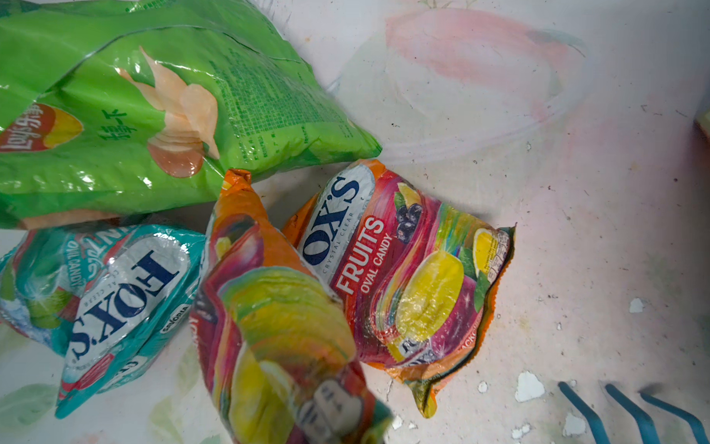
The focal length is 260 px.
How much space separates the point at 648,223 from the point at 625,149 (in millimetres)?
59

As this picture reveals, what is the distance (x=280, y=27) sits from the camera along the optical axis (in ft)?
0.81

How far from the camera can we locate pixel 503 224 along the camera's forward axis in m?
0.20

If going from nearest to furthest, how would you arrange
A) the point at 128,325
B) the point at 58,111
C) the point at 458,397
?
the point at 58,111 → the point at 128,325 → the point at 458,397

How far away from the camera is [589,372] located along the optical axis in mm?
177

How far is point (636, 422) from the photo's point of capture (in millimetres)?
153

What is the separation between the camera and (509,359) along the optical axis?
0.18m

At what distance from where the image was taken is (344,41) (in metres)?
0.24

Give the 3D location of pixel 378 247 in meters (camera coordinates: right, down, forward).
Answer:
(0.014, 0.015, 0.152)

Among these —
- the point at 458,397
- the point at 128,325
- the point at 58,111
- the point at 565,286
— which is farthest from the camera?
the point at 565,286

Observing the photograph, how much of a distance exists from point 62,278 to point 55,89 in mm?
91

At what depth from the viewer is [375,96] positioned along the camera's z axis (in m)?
0.23

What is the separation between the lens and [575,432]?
0.17 meters

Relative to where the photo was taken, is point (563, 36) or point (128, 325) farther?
point (563, 36)

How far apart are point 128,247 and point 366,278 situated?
0.432ft

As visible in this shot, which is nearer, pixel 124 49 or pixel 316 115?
pixel 124 49

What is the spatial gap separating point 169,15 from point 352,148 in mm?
113

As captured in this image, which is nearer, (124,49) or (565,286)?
(124,49)

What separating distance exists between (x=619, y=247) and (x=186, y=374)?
32.9cm

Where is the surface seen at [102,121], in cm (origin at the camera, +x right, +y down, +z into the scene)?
(-11.5, -4.2, 11.9)

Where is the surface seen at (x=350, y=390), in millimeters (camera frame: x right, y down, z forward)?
(-1, 36, 57)

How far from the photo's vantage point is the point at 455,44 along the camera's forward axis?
246mm

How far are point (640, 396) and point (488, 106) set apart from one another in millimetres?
225
